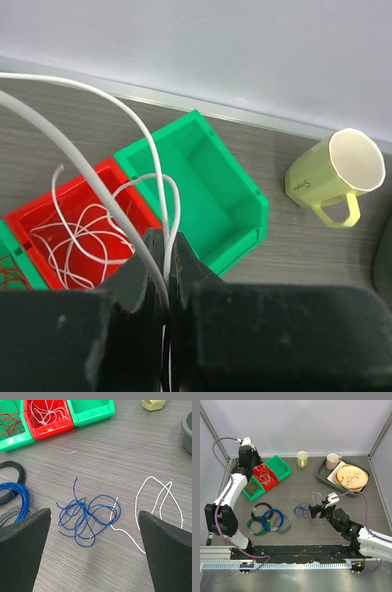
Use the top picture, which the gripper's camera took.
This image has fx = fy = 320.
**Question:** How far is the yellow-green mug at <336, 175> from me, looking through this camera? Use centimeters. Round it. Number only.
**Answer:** 37

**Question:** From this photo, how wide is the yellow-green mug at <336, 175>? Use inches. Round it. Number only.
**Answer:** 3

